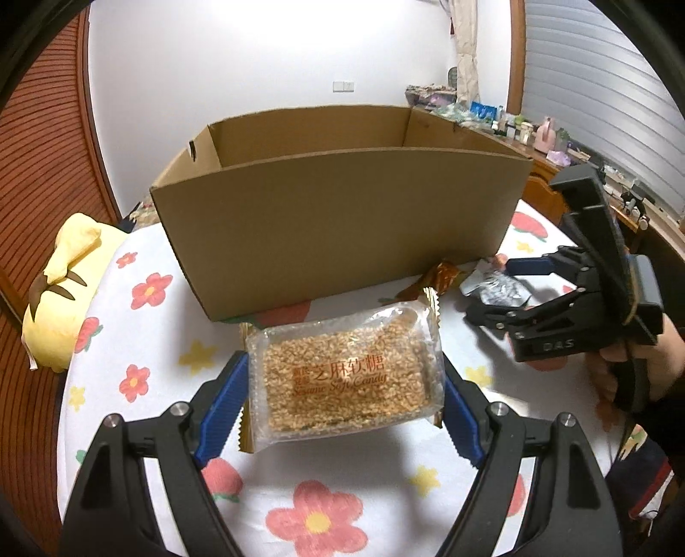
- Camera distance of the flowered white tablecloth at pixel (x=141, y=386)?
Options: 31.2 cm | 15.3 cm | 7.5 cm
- 15.3 cm
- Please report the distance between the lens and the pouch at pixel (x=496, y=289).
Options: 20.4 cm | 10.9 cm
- 20.4 cm
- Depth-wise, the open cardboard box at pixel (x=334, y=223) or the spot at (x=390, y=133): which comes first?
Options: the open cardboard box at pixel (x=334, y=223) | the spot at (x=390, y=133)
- the open cardboard box at pixel (x=334, y=223)
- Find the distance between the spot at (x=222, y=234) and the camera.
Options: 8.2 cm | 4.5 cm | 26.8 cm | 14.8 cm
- 14.8 cm
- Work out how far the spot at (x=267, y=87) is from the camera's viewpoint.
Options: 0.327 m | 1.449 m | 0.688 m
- 1.449 m
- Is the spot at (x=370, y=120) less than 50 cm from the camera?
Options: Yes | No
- Yes
